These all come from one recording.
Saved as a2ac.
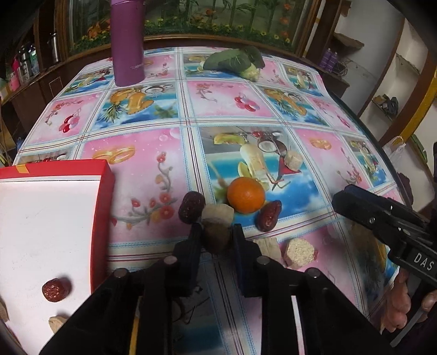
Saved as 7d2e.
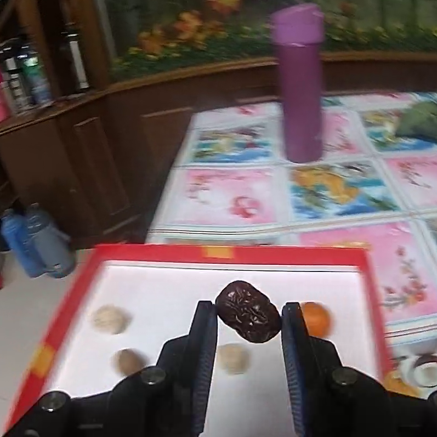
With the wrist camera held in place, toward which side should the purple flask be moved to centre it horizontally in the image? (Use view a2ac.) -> Right
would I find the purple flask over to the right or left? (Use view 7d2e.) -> Right
